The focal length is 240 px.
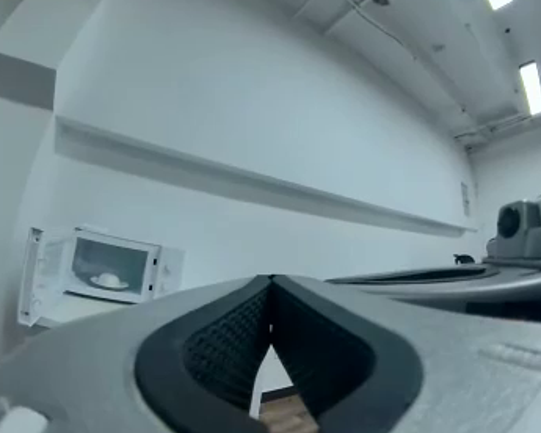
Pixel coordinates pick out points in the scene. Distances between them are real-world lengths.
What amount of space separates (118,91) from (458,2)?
3.04m

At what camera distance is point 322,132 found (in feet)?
5.54

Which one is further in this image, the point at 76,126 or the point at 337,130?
the point at 337,130

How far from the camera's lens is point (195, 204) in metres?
1.35

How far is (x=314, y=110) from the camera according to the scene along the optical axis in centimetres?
166.8

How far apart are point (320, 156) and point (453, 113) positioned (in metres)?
2.98

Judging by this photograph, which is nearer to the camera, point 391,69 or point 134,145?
point 134,145

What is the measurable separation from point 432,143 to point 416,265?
5.617 ft

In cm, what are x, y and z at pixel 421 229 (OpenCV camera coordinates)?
(182.2, 22.8, 264.0)

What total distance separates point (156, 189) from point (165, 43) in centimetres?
88.2

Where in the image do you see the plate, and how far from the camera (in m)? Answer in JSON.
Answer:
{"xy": [110, 276], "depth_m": 0.878}

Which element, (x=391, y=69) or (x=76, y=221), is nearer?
(x=76, y=221)

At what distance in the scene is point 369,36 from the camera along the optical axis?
1.86 m

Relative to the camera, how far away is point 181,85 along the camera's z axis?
115.5 centimetres

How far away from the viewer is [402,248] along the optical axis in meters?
2.38

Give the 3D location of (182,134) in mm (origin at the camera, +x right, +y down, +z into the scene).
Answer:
(-472, -423, 1159)

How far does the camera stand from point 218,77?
1277 mm

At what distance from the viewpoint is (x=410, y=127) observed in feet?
8.19
